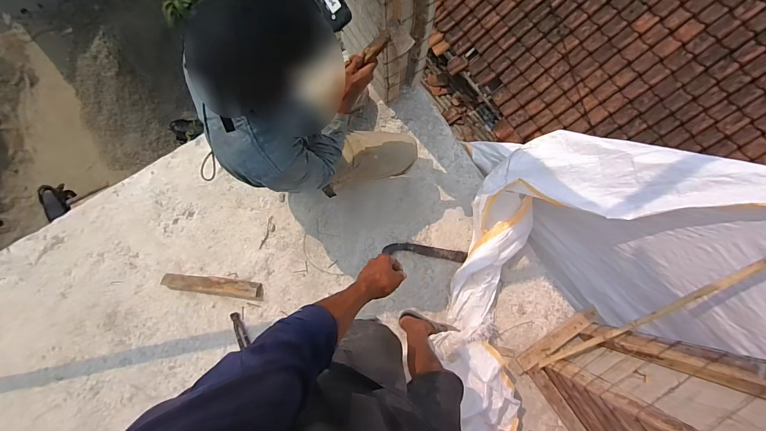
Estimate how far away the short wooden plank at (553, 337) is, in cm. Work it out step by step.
Endpoints: (512, 369), (596, 311)
Actual size ≈ 38.3 cm
Size in the image = √((596 - 512)² + (369 - 311)²) = 102 px
Focal length ≈ 350 px
Distance = focal length × actual size / size in the image = 350 × 38.3 / 102 = 131.4 cm
